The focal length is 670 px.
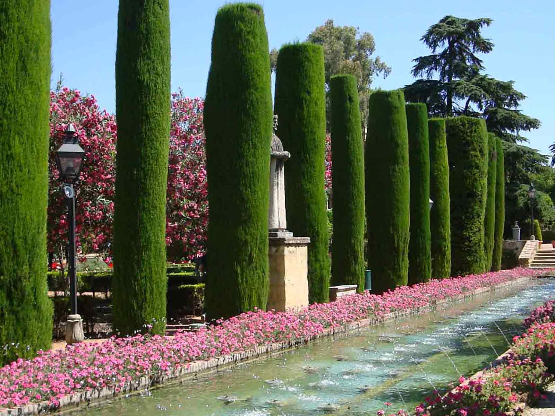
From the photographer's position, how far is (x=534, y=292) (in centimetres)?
2264

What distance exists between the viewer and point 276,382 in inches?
330

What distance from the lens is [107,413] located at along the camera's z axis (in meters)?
6.91

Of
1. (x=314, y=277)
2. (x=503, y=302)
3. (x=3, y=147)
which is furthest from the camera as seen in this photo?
(x=503, y=302)

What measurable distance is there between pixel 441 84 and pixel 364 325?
3051cm

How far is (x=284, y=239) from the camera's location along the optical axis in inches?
531

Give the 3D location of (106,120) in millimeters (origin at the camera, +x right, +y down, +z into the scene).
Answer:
(-3803, -1946, 14947)

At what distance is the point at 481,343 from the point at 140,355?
6.15 metres

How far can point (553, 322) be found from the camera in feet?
33.8

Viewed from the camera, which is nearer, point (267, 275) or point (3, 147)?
point (3, 147)

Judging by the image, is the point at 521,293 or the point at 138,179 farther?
the point at 521,293

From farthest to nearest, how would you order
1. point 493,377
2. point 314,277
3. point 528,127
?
point 528,127, point 314,277, point 493,377

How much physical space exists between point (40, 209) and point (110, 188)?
5.81 metres

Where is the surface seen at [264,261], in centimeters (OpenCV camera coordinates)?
(-24, 100, 1266)

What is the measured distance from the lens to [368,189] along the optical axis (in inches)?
790

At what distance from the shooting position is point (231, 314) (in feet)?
40.0

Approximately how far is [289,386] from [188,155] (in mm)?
10720

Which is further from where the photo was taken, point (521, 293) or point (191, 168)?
point (521, 293)

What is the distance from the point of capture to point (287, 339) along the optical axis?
11.2 m

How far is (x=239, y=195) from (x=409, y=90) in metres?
32.1

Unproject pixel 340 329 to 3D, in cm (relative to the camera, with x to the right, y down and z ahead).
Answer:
(120, 233, 1289)

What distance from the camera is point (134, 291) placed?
10.3 metres

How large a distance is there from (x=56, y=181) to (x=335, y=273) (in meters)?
7.52
